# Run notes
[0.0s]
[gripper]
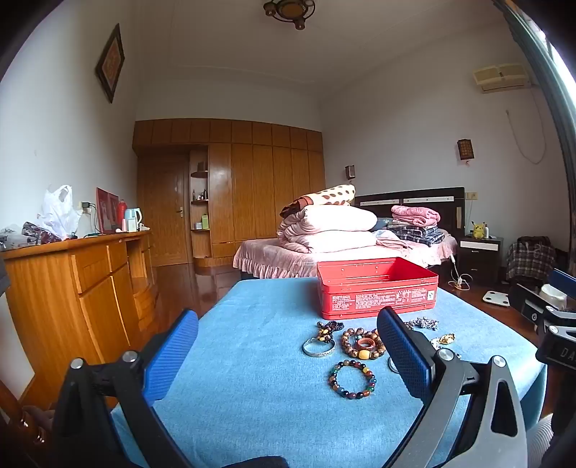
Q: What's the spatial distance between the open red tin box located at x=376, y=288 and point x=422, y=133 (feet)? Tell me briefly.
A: That's roughly 9.9 ft.
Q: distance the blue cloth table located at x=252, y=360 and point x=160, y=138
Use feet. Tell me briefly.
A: roughly 12.6 ft
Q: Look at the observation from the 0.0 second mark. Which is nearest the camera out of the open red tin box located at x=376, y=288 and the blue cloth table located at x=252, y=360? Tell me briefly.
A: The closer one is the blue cloth table.
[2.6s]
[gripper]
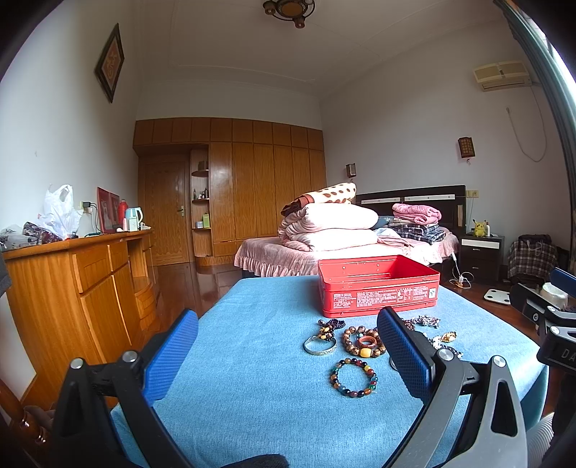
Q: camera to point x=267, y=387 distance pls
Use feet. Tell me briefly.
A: Depth: 0.7 ft.
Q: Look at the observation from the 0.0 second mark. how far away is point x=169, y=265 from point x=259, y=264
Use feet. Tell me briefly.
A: Roughly 8.3 ft.
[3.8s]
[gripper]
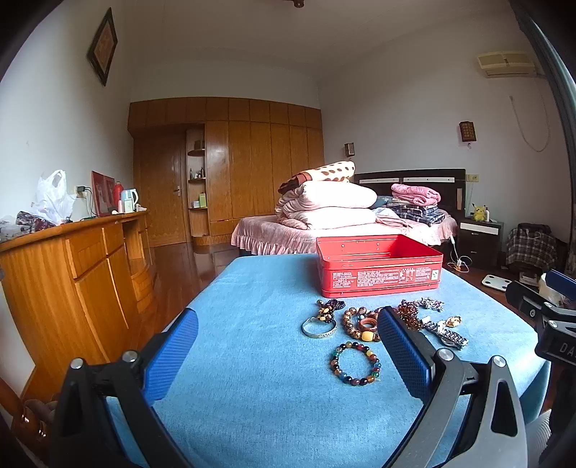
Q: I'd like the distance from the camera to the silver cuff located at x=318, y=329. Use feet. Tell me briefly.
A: Somewhere near 1.0 ft.
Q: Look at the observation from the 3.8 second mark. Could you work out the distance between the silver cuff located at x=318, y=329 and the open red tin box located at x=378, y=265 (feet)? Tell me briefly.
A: About 0.5 ft.
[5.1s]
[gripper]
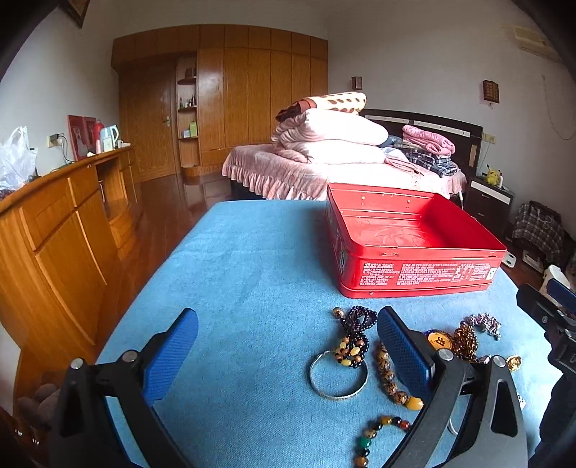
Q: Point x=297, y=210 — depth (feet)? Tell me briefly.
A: 1.5 ft, roughly.
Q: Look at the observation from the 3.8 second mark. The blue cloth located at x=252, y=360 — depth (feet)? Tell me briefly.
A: 0.8 ft.
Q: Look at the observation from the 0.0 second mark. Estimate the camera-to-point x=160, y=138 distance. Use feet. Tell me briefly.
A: Point x=160, y=138 sits about 9.5 ft away.
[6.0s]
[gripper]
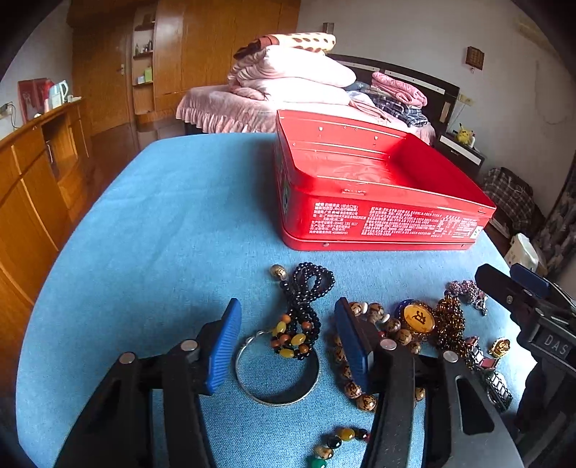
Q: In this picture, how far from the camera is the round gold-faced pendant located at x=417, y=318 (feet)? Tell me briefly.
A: Depth: 0.4 ft.
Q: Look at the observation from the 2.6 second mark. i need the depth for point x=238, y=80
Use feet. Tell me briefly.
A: About 10.7 ft.
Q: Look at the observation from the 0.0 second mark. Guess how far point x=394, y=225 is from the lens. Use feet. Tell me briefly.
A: Roughly 6.7 ft from the viewpoint.
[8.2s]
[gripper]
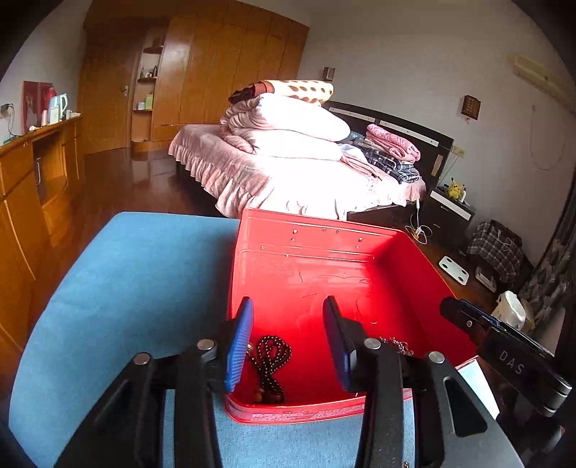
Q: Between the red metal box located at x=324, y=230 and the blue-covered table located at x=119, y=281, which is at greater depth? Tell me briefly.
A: The red metal box.
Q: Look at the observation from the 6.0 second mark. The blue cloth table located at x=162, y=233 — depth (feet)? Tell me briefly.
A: Depth: 0.6 ft.
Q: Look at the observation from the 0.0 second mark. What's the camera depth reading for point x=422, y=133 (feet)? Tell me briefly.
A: Approximately 7.6 ft.
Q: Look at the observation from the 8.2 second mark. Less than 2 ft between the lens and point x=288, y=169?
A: Nope
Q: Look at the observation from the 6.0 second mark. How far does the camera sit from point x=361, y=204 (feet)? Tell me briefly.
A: Roughly 0.5 ft from the viewpoint.
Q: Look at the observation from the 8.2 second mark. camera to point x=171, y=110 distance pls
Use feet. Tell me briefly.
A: About 7.7 ft from the camera.
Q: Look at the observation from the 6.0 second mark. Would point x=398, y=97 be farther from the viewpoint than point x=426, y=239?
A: Yep
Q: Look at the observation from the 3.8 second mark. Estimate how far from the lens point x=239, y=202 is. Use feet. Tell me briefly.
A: Somewhere near 11.8 ft.
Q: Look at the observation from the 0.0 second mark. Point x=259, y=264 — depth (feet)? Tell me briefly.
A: Approximately 6.5 ft.
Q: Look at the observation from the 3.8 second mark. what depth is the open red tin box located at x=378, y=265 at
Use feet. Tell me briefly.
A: It's about 1.2 ft away.
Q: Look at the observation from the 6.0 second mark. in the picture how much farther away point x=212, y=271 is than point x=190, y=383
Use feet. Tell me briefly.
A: Roughly 0.3 ft.
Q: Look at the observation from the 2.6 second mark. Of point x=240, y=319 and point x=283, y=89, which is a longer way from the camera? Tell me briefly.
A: Point x=283, y=89 is further away.
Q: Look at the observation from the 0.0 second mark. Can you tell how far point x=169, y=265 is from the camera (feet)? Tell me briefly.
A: About 11.9 ft from the camera.
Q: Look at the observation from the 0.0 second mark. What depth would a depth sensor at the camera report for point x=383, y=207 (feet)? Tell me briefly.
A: It's about 10.1 ft away.
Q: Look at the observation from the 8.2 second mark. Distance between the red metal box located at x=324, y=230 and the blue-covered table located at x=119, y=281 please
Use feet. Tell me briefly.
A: About 0.9 ft apart.
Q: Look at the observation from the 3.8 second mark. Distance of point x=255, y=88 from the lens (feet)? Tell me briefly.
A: Depth: 10.8 ft.
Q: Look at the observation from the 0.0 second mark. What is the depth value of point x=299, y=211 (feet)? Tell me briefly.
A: Looks like 4.8 ft.
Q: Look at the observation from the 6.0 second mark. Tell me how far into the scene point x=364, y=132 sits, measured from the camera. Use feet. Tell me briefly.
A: Somewhere near 1.1 ft.
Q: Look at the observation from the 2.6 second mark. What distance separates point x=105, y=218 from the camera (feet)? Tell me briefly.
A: That's 5.4 ft.
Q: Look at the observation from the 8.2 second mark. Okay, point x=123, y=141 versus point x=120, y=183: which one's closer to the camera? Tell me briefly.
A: Point x=120, y=183, I think.
